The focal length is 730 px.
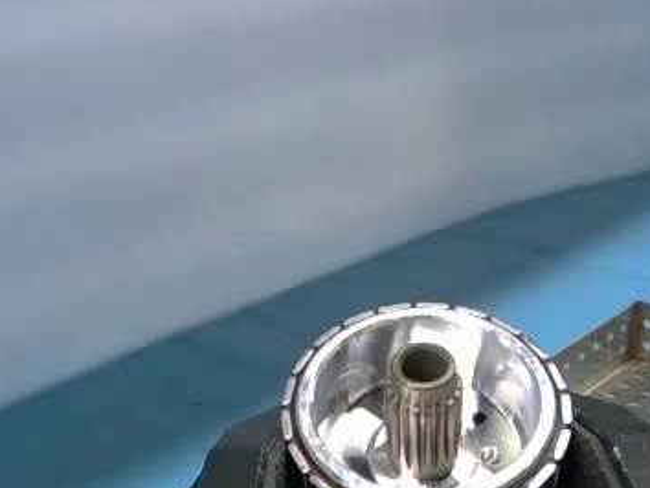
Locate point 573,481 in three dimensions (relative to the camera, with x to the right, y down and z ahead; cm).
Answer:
(2.9, 2.8, 8.0)

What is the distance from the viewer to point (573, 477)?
0.264ft

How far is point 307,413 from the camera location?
86mm

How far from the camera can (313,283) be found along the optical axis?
70.6 centimetres

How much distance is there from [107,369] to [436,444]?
21.11 inches

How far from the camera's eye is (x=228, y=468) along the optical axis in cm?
7.7

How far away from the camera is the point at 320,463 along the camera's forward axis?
0.080 m

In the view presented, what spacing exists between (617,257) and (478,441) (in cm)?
61.8

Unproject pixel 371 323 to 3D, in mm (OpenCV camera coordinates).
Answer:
(6, 11, 95)

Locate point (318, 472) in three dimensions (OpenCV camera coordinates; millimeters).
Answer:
(-1, 26, 80)

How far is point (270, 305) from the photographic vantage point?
2.204ft

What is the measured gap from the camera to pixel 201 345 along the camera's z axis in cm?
60.3

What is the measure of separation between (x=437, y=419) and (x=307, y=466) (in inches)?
0.63

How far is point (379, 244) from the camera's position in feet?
2.482

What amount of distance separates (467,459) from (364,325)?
2.2 cm

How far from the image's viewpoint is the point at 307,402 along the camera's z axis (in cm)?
8.7
